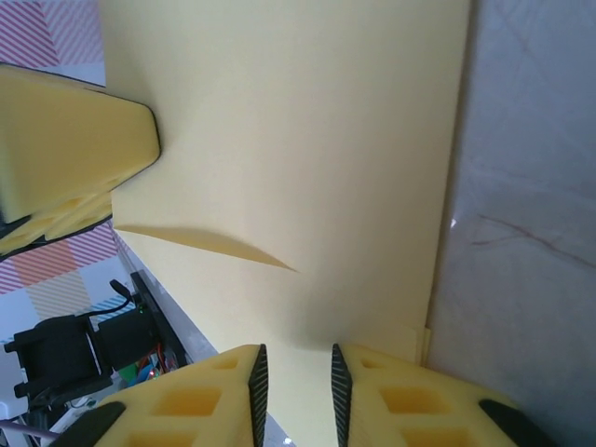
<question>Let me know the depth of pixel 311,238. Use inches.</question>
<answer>I'd say 3.5 in.</answer>
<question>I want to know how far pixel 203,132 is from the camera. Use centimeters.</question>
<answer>The camera is 11.1 cm from pixel 203,132.</answer>
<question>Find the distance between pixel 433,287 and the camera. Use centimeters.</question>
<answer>It's about 6.9 cm away.</answer>
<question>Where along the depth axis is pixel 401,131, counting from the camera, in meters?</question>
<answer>About 0.061 m.</answer>
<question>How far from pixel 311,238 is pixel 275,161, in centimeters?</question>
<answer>They're about 2.1 cm apart.</answer>
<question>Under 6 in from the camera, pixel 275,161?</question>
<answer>yes</answer>
